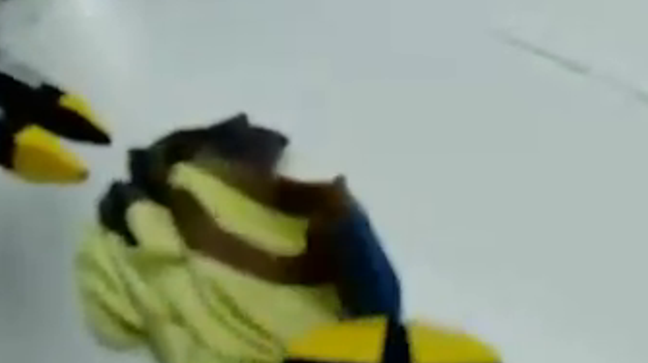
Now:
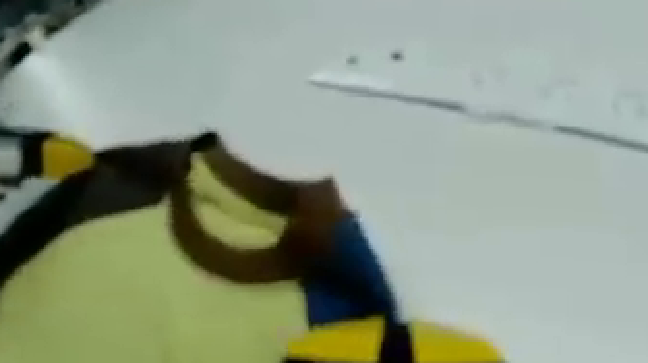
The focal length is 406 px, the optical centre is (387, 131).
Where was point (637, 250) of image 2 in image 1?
out of view
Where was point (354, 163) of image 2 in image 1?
[529, 81]
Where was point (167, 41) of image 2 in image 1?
out of view
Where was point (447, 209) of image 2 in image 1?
[583, 111]
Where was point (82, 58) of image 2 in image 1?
out of view
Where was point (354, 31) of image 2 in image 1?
[502, 12]
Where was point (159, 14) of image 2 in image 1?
out of view
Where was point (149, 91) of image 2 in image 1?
[329, 4]
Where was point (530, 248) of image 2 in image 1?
[623, 135]
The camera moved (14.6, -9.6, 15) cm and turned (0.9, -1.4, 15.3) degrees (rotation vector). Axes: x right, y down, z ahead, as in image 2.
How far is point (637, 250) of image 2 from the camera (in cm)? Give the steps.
Same point in image 1: out of view, so can't triangulate
Estimated depth: about 14.0 cm
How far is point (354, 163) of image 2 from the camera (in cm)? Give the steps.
Same point in image 1: (529, 81)
Lens distortion: too large to triangulate
Estimated depth: about 22.1 cm
